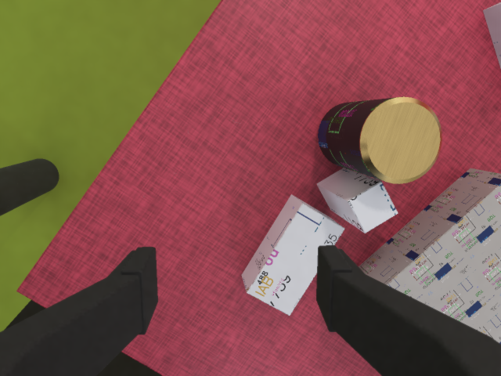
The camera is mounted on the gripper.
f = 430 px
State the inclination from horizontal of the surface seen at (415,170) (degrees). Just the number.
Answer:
1
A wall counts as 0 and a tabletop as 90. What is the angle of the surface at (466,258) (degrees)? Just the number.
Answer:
90
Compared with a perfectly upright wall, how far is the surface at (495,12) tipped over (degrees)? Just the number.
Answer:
0
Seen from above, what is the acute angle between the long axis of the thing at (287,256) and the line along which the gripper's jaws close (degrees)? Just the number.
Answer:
59
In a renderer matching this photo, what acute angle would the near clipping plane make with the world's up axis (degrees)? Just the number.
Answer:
78
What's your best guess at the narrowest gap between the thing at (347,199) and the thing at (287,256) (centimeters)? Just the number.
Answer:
0.7
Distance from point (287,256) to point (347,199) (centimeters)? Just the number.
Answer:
8.6
